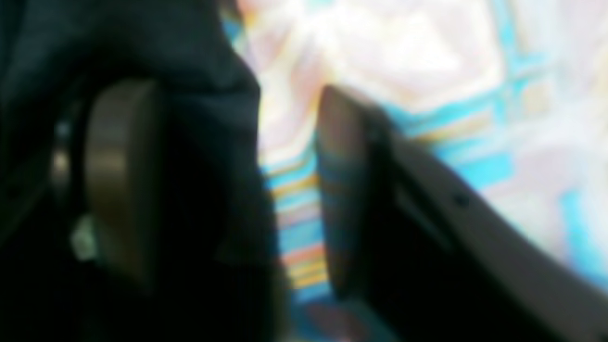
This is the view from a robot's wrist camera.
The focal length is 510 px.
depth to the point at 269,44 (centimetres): 10.8
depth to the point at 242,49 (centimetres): 10.3
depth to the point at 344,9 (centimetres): 10.9
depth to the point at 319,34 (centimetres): 11.0
